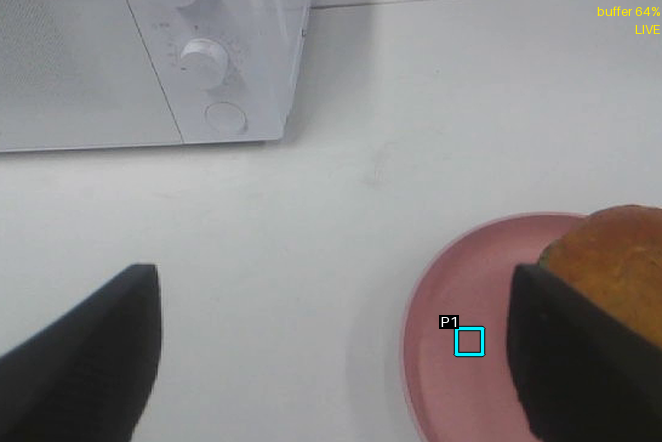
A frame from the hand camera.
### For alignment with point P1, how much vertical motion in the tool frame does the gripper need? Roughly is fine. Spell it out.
Down: eighteen centimetres.

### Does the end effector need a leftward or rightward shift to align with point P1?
Right.

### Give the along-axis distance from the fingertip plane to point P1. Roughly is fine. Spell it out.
Twenty-one centimetres.

